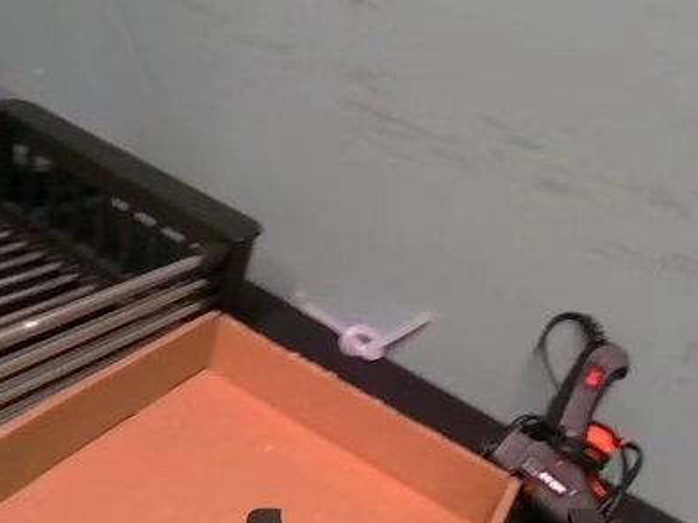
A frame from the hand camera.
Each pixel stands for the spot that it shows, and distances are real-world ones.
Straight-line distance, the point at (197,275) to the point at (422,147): 0.158 m.
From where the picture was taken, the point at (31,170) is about 0.487 m away.
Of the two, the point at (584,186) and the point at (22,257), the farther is the point at (22,257).
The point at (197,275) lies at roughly 0.397 m from the camera.
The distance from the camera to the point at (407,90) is 0.437 m.
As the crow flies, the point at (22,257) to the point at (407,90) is 0.267 m.
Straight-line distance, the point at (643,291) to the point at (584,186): 0.069 m.
